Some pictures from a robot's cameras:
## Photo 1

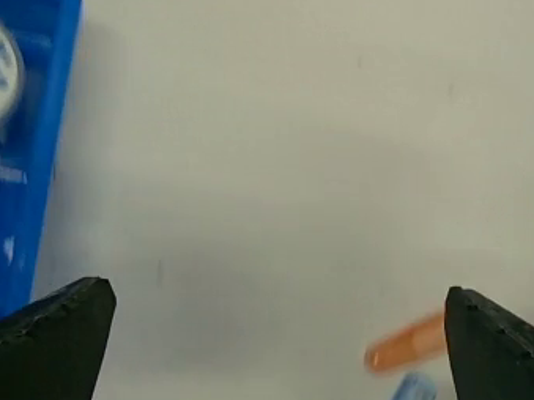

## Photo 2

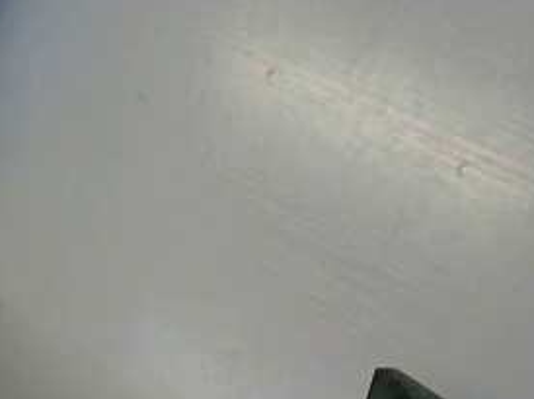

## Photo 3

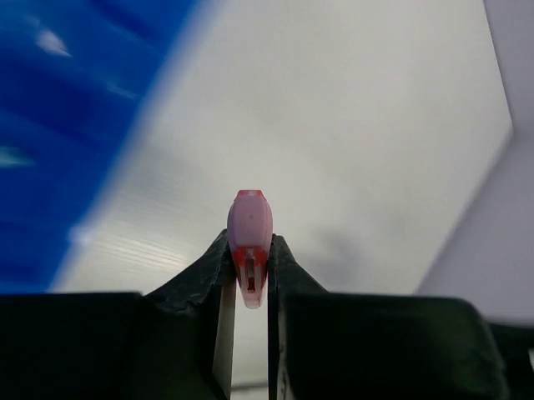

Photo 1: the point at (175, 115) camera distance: 15.9 inches
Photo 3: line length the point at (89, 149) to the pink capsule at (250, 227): 7.9 inches
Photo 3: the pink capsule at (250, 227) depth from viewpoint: 3.9 inches
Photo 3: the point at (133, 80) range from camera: 9.6 inches
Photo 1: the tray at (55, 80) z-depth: 11.9 inches
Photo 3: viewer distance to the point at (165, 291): 3.2 inches
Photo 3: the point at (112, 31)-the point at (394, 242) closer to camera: The point at (112, 31)
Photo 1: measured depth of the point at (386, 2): 18.3 inches
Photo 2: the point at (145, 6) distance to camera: 17.0 inches
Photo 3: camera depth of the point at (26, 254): 9.9 inches
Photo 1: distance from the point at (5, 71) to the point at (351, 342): 11.1 inches
